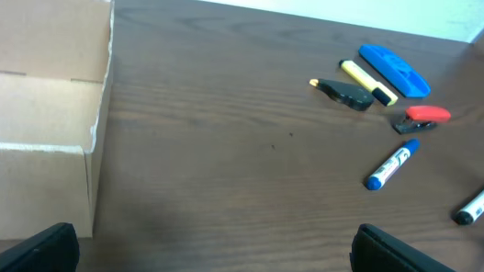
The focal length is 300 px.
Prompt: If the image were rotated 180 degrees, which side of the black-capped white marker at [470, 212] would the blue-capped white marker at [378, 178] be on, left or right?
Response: Right

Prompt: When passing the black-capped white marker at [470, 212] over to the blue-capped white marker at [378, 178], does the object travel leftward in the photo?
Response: Yes

